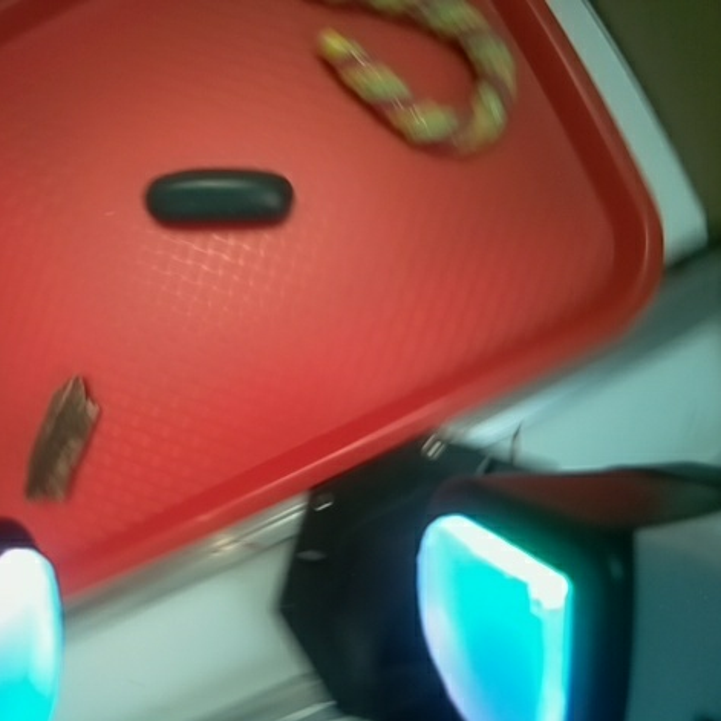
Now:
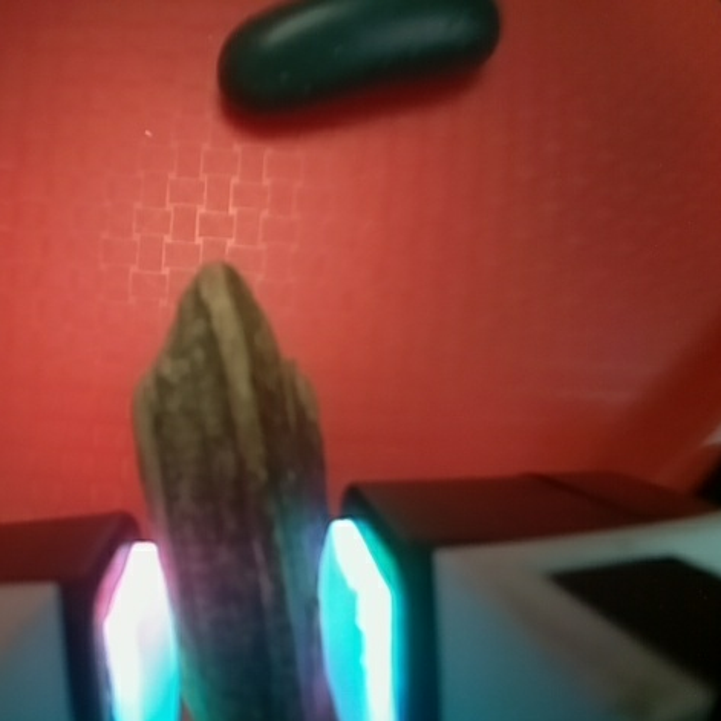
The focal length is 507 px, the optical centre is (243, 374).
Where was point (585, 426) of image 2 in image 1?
[312, 419]
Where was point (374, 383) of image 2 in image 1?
[203, 363]
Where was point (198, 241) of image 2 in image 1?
[133, 266]
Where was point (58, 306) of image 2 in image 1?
[57, 280]
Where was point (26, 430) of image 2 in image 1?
[24, 338]
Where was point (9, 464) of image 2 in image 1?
[11, 352]
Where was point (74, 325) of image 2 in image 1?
[62, 291]
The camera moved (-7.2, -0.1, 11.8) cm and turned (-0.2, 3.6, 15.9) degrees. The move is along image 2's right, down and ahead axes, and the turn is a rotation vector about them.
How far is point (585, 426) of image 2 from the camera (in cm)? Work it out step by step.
Same point in image 1: (312, 419)
Lens distortion: too large to triangulate
Depth ≈ 13.7 cm
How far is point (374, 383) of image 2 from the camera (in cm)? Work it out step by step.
Same point in image 1: (203, 363)
Lens distortion: small
Corrected for the turn = (203, 363) rotated by (0.2, -3.6, -15.9) degrees = (169, 377)
Disparity in x = 169 - 374 = -205 px
Pixels from centre = 169 - 243 = -74 px
Depth = (focal length * move right - pixels from centre * move ahead) / disparity = (507 * (-7.2) - (-74) * 11.8) / (-205) = (-3650.4 - (-873.2)) / (-205) = -2777.2 / (-205) = 13.5 cm
